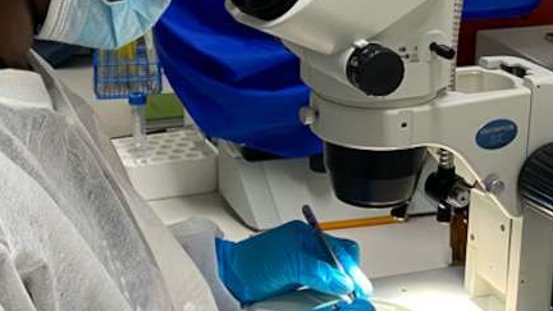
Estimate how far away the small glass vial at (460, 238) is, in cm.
101.8
